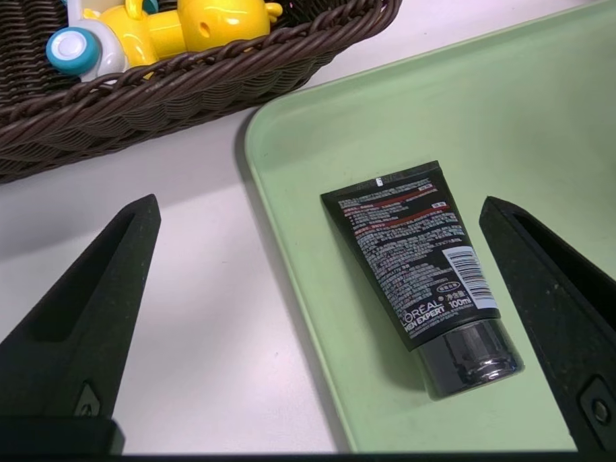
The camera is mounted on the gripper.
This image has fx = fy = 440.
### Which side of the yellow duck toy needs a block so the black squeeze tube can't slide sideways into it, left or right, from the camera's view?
Right.

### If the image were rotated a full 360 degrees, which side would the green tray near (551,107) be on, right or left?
Right.

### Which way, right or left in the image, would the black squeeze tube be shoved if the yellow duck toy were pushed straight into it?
Right.

